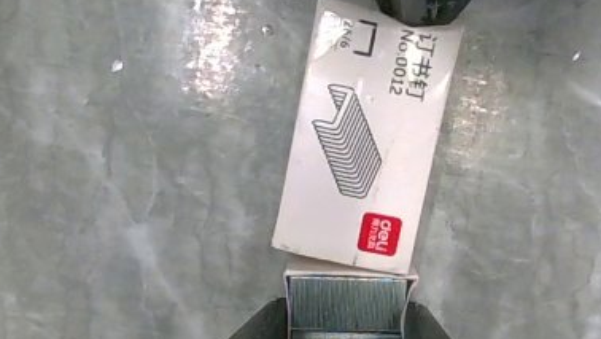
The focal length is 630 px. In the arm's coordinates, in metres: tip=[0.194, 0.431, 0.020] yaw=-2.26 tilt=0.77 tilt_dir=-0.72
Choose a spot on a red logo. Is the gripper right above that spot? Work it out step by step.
Red logo: pixel (379, 231)
Spot straight below the gripper: (345, 321)
Error right in the picture ~ 0.008 m
Error up in the picture ~ 0.022 m
Picture right, in the arm's axes = (cos(yaw), sin(yaw)) = (cos(-2.26), sin(-2.26)) = (-0.636, -0.772)
Picture up, in the arm's axes = (-sin(yaw), cos(yaw)) = (0.772, -0.636)
Move = error right * picture right + error up * picture up = 0.008 * (-0.636, -0.772) + 0.022 * (0.772, -0.636) = (0.012, -0.020) m
Goal = tip + move = (0.194, 0.431) + (0.012, -0.020) = (0.206, 0.411) m
Distance to move = sqrt(0.012**2 + (-0.020)**2) = 0.023 m
Lined up (within 0.02 m)? 0.023 >= 0.02, so no
